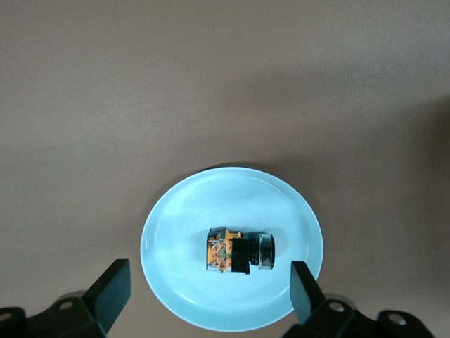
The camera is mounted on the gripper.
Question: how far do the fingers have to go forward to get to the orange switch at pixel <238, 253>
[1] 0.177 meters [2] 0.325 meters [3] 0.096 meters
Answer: 3

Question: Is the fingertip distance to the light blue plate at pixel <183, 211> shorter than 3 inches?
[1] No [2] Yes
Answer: 1

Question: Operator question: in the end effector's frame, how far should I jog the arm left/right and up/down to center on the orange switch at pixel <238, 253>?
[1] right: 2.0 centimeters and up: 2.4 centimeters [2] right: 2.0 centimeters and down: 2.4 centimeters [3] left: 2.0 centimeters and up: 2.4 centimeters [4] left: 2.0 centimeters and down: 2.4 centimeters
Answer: 2

